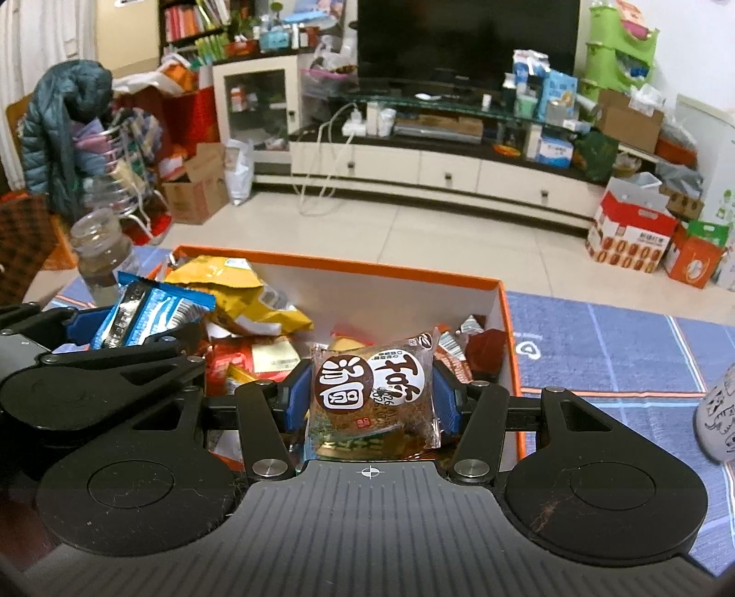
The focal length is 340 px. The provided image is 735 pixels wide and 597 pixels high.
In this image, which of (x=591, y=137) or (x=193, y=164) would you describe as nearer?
(x=591, y=137)

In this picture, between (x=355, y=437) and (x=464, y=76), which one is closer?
(x=355, y=437)

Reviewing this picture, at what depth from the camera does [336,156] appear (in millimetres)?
1347

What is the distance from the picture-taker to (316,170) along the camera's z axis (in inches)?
55.32

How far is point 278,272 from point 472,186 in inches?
46.92

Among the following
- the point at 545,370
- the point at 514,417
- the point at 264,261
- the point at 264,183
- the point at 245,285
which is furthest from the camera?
the point at 264,183

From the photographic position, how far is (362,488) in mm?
53

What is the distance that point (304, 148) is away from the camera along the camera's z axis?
4.452 ft

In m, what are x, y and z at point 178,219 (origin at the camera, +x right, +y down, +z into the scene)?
(-0.879, -0.306, 1.324)

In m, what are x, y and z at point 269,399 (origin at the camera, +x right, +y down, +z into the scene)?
(-0.031, 0.033, 0.094)

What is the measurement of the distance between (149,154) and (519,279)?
1.53 meters

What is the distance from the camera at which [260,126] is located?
1511 millimetres

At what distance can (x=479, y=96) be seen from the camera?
1.26 meters

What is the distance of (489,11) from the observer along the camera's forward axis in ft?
3.45

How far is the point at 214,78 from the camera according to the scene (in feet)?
4.30

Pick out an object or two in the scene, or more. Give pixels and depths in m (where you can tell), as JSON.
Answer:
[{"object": "blue patterned tabletop", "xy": [620, 349], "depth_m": 0.317}, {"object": "white patterned cup", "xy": [719, 413]}]

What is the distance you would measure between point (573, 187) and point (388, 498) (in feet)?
4.69

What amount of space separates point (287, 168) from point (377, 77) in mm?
608
